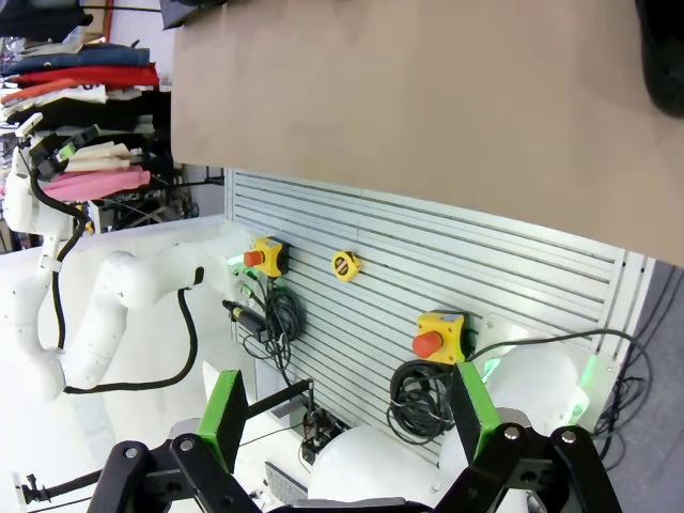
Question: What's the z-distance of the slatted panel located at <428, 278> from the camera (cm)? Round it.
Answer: 68 cm

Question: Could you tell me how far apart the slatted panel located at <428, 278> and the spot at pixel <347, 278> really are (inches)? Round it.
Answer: 7 in

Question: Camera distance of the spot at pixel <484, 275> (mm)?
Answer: 600 mm

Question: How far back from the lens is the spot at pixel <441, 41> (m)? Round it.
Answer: 0.42 m

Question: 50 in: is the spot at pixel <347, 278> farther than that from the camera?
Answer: nope

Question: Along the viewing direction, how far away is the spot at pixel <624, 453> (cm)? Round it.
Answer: 105 cm

